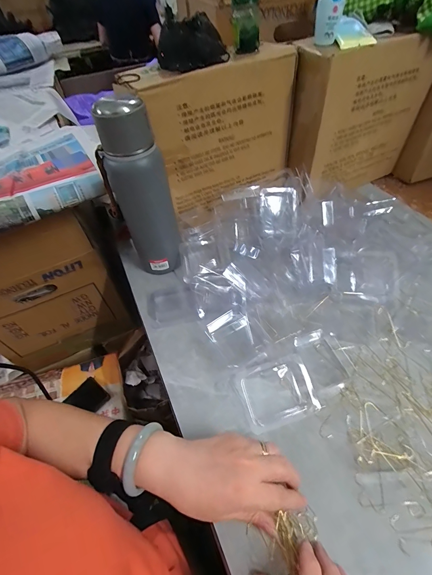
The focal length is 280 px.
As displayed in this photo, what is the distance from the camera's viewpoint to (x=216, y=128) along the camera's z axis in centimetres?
48.9

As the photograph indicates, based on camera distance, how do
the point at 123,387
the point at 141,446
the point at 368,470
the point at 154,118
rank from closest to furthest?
the point at 141,446
the point at 368,470
the point at 154,118
the point at 123,387

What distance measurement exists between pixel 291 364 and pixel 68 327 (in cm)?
59.7

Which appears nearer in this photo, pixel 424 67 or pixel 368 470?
pixel 368 470

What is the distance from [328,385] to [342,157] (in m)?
0.460

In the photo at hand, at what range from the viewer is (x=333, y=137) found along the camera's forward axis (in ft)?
1.750

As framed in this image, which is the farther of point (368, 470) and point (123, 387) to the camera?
point (123, 387)

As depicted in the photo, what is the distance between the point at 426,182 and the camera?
2.256 feet

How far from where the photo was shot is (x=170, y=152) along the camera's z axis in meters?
0.476

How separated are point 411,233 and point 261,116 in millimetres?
354

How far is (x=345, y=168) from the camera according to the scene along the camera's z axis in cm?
61.3

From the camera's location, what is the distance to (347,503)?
300mm

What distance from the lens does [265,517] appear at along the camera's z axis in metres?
0.274

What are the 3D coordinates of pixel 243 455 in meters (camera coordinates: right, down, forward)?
(0.027, 0.166, 0.280)

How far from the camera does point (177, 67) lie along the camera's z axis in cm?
42.5

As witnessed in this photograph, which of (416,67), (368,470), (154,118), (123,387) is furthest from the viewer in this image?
(123,387)

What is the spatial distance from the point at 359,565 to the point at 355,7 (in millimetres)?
805

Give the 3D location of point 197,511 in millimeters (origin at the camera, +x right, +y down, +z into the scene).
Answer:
(-17, 208, 263)

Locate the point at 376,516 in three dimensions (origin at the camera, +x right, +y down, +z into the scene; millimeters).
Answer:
(164, 235, 290)

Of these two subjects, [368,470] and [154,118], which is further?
[154,118]

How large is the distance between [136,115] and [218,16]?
42.5 cm

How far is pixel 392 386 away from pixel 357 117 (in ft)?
1.560

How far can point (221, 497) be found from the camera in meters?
0.256
